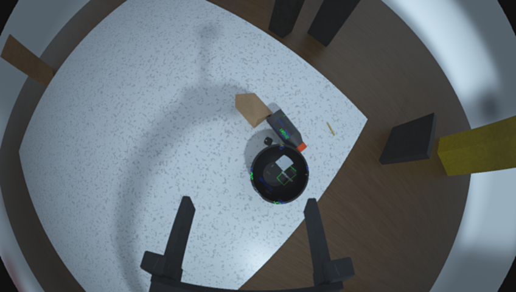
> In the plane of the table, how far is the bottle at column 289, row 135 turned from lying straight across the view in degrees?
52 deg
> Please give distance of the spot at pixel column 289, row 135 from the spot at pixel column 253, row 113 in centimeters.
9 cm
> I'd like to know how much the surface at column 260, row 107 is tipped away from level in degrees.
49 deg
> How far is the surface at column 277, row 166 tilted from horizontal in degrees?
0 deg
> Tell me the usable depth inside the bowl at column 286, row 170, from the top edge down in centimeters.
5 cm
